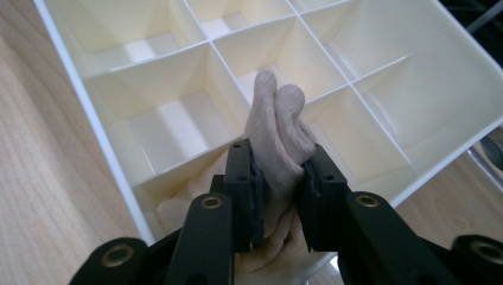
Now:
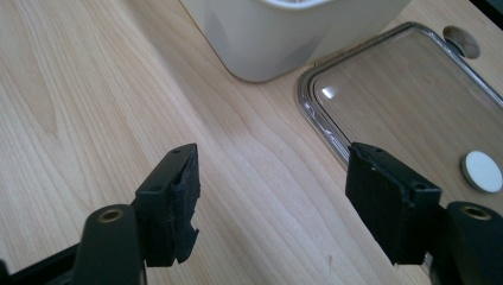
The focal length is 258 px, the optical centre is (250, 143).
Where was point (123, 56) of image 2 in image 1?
[35, 243]
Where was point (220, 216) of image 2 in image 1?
out of view
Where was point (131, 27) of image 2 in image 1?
[53, 189]
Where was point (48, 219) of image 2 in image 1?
out of view
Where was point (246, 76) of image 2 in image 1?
hidden
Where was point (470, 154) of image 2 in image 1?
out of view
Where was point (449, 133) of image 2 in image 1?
out of view
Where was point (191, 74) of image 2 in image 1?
hidden
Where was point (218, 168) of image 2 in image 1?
out of view
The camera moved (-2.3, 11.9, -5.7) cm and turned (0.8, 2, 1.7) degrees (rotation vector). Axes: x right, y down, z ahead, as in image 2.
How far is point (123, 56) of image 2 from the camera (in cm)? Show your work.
Same point in image 1: (35, 243)
Lens distortion: small
Without the rotation = (35, 243) rotated by (-0.8, -2, -1.7) degrees = (21, 257)
Disparity in y = 257 - 56 = 201 px
Pixels from centre = 257 - 143 = 114 px
Depth = (focal length * move down - pixels from centre * move ahead) / disparity = (258 * 11.9 - 114 * (-5.7)) / 201 = (3070.2 - (-649.8)) / 201 = 3720 / 201 = 18.5 cm
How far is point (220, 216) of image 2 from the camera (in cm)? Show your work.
Same point in image 1: out of view, so can't triangulate
Depth by eye: about 15.6 cm
